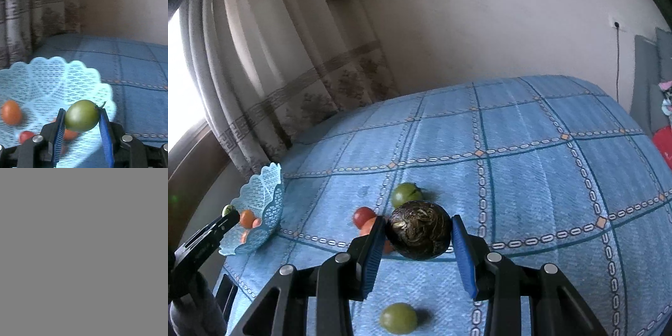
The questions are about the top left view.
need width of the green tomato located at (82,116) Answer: 1.1in
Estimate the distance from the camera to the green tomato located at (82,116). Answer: 4.2in
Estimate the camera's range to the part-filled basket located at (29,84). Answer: 10.1in
